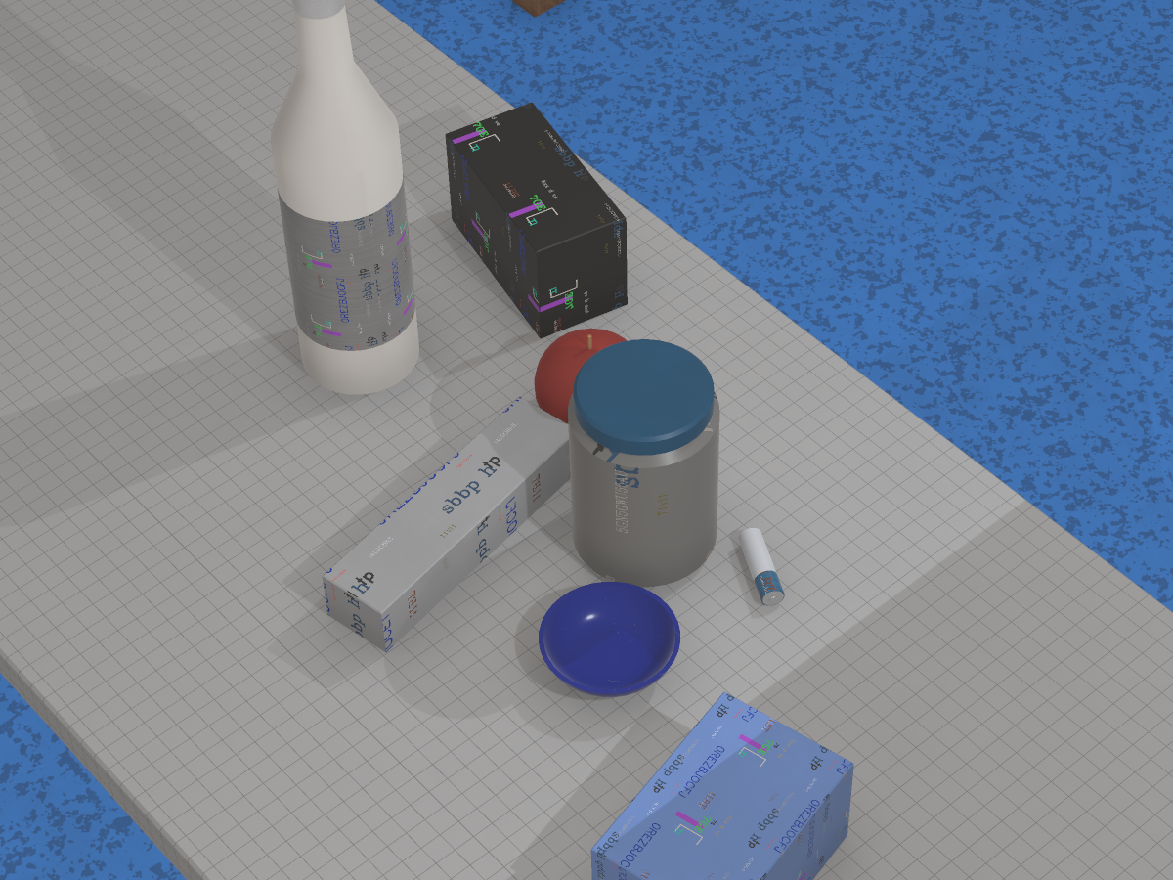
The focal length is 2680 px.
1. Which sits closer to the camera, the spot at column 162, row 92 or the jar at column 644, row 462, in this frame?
jar at column 644, row 462
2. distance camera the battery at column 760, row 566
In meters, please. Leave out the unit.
1.58
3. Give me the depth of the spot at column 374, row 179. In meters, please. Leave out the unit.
1.58
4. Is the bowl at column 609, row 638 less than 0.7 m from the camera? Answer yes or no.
no
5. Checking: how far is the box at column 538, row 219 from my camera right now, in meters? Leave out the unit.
1.69
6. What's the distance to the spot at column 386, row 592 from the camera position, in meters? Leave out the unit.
1.54
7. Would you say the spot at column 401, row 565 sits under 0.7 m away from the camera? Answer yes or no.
no
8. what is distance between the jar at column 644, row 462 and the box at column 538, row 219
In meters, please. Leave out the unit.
0.25
